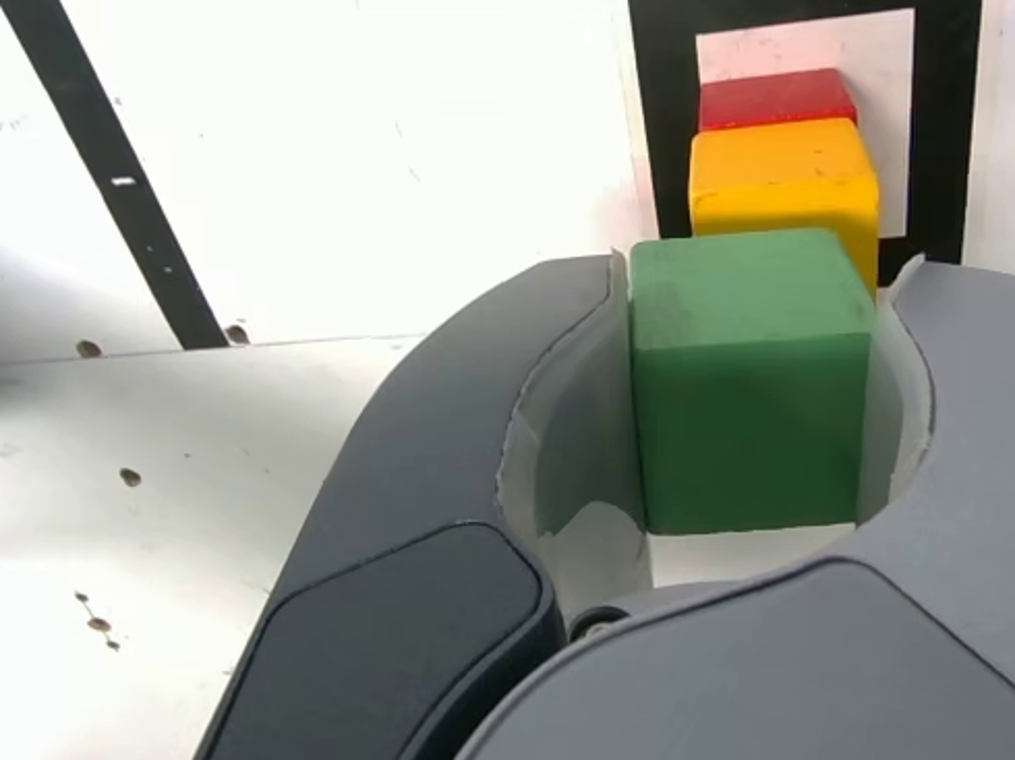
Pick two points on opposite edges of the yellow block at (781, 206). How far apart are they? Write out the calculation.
Physical span ≈ 4.0 cm
Endpoints: (690, 206), (877, 206)
Span in the image = 877 − 690 = 187 px
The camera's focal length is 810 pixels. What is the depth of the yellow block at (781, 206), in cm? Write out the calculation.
Depth = focal length × physical span ÷ span in the image = 810 × 4.0 ÷ 187 = 17.3 cm
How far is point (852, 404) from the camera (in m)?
0.121
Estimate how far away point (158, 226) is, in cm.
28.2
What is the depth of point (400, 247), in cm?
27.8
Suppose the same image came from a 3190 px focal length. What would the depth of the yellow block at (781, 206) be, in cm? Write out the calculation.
Depth = focal length × physical span ÷ span in the image = 3190 × 4.0 ÷ 187 = 68.2 cm
